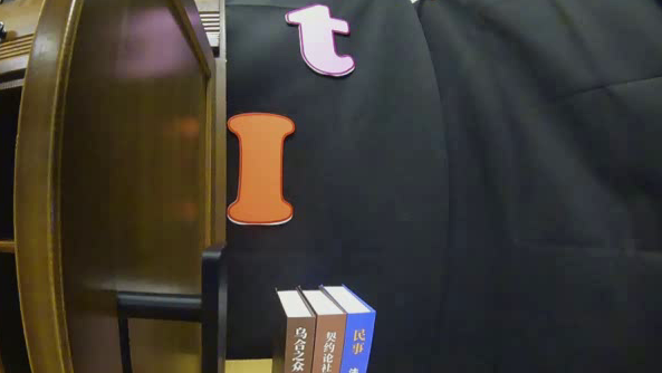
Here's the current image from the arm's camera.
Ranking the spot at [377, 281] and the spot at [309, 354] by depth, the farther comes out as the spot at [377, 281].
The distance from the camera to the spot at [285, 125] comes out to 91.9 centimetres.
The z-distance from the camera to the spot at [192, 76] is 27.9 centimetres.
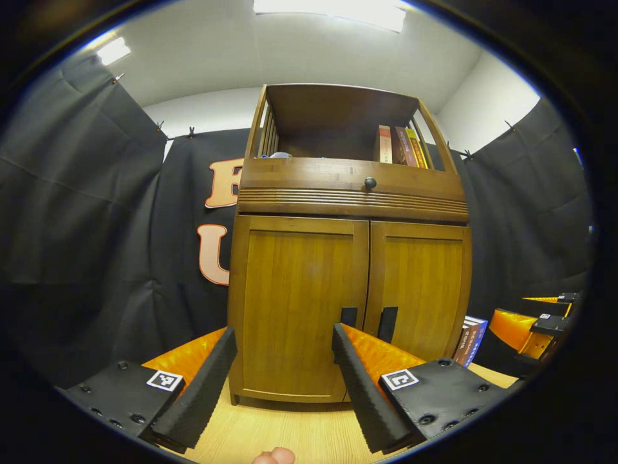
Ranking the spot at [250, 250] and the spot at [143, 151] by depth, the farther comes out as the spot at [143, 151].
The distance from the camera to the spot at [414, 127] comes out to 62.8 centimetres.
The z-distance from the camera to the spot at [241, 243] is 40.2 centimetres.
